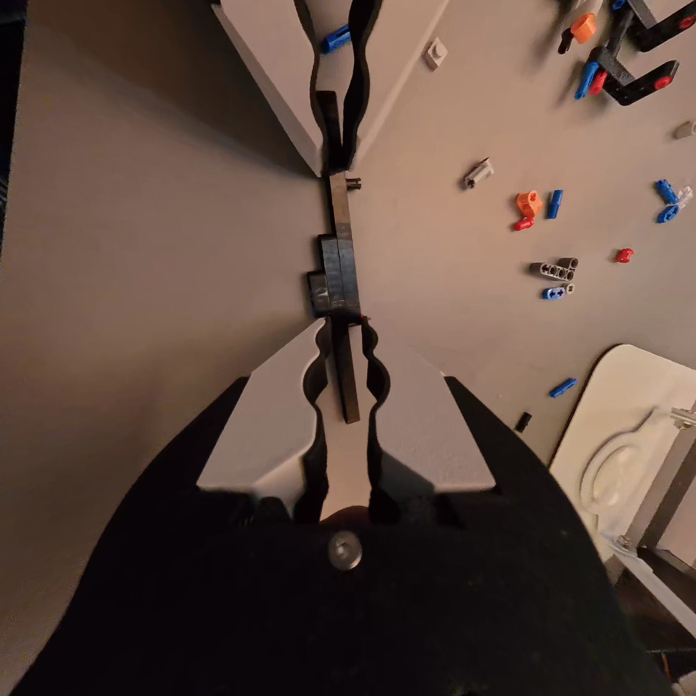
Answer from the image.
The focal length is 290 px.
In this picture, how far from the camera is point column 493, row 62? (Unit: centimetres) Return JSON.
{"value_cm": 14.9}
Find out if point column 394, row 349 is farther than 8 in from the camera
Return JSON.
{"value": false}
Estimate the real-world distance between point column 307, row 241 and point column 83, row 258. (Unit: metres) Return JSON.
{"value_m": 0.091}
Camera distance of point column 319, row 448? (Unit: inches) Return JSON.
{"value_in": 2.9}
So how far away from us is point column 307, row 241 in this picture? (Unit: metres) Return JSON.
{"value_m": 0.142}
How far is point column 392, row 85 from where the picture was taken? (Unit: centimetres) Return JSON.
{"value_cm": 9.6}
